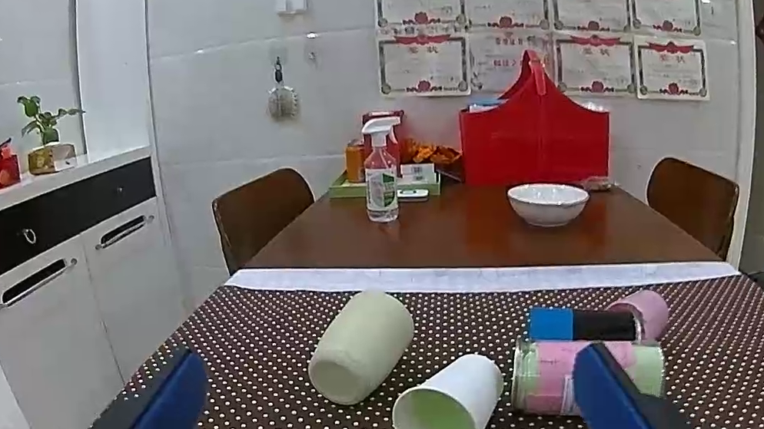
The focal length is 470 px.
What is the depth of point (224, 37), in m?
1.43
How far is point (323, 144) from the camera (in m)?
1.47
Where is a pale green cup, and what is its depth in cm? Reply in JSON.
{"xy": [360, 346], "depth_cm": 40.6}
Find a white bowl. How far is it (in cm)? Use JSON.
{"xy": [546, 204], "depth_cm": 85.9}
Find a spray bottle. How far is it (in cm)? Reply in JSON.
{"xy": [380, 181], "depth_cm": 96.2}
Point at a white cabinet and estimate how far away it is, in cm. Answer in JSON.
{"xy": [45, 259], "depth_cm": 100.5}
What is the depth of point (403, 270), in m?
0.73
